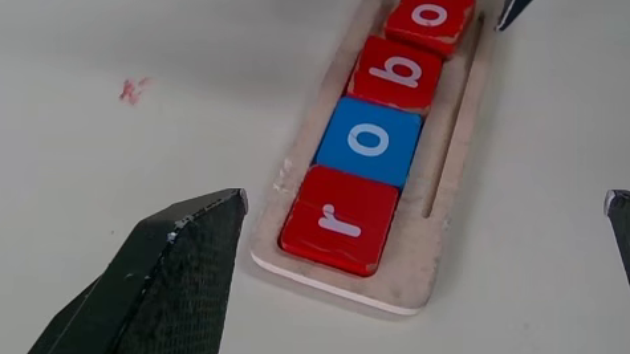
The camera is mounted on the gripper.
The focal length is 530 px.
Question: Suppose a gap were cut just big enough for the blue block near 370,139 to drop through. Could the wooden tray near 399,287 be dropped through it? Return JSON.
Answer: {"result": "no"}

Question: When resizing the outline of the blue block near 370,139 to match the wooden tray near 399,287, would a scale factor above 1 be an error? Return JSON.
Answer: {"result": "no"}

